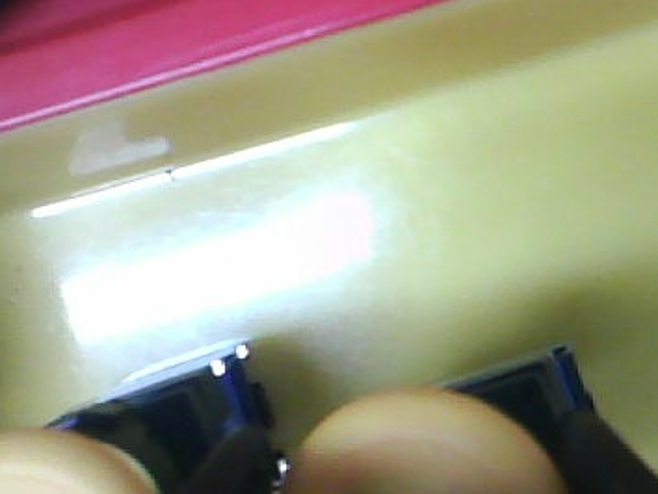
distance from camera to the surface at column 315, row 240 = 19.9cm
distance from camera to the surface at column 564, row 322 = 19.1cm
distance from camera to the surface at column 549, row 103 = 19.0cm
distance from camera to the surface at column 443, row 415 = 10.4cm
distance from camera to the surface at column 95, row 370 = 20.8cm
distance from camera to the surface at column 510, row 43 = 18.1cm
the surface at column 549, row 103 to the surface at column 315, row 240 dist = 5.8cm
